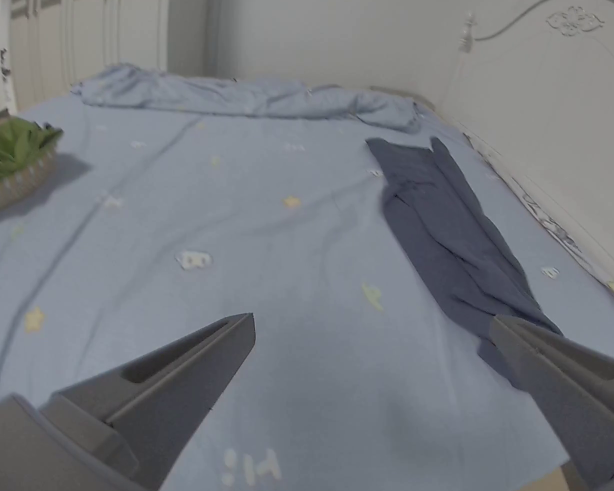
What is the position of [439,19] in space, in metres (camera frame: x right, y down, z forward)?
(0.823, -1.495, 1.151)

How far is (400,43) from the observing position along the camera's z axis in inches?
52.09

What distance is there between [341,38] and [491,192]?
148.7cm

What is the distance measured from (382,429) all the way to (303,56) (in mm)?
1910

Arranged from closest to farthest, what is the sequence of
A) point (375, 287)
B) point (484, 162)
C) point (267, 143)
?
point (375, 287), point (267, 143), point (484, 162)

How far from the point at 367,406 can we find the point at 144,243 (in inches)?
13.82

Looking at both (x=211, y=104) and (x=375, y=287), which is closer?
(x=375, y=287)

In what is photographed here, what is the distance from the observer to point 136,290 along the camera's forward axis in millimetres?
305

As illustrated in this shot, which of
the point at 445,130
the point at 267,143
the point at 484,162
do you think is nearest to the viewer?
the point at 267,143

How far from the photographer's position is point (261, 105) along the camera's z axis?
0.795 m

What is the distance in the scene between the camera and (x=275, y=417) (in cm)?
22.3

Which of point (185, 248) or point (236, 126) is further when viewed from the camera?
point (236, 126)

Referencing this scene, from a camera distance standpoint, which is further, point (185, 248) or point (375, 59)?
point (375, 59)

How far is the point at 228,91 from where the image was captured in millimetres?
832

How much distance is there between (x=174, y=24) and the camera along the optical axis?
1.048m

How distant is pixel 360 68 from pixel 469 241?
162.6 centimetres

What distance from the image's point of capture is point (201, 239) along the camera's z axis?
0.381 metres

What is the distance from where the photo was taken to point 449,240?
0.386 metres

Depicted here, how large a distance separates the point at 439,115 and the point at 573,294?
3.947 feet

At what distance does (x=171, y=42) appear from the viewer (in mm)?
1094

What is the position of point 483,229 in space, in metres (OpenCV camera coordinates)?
(0.336, -0.019, 0.425)

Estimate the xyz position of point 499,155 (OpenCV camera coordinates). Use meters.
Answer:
(0.680, -0.301, 0.716)

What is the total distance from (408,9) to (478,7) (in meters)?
0.621
